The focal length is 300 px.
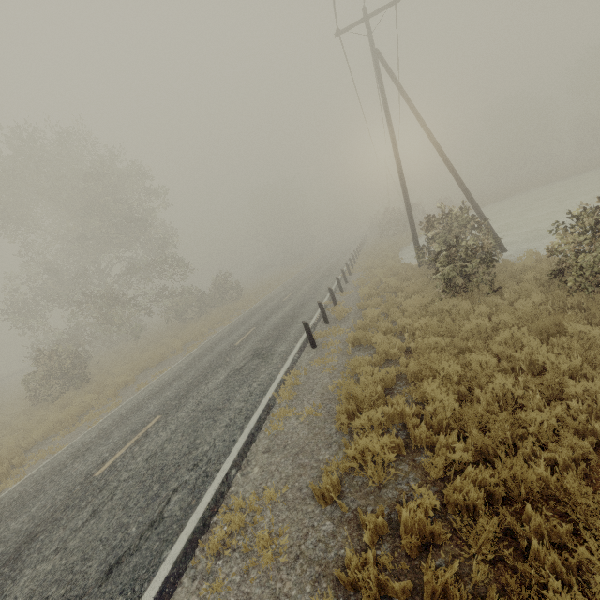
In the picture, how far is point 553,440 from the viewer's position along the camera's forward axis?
3.89 metres

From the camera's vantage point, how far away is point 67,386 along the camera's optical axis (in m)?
17.8

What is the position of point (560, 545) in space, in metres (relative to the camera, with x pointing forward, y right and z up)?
(3.15, 2.73, -2.57)

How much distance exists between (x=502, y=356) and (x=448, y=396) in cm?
173

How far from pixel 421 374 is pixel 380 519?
371 cm

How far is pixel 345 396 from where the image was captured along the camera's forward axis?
19.9 ft

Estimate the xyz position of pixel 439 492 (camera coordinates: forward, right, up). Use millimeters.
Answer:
(4047, 1878, -2599)

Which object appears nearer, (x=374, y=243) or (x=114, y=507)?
(x=114, y=507)

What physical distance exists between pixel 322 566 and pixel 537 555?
2.28 meters

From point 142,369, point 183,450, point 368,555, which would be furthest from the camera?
point 142,369

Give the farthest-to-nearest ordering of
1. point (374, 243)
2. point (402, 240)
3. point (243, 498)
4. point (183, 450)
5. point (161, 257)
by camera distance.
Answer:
point (374, 243)
point (402, 240)
point (161, 257)
point (183, 450)
point (243, 498)

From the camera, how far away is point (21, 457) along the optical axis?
10109mm

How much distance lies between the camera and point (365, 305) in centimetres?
1312

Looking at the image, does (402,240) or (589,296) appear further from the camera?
(402,240)

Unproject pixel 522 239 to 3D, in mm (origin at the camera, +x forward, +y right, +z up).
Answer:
(16031, 11898, 3231)

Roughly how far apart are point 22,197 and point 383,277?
83.7ft

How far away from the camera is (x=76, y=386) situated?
17.4 meters

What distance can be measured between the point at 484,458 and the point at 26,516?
9.10 m

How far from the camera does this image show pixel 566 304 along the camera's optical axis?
7.22m
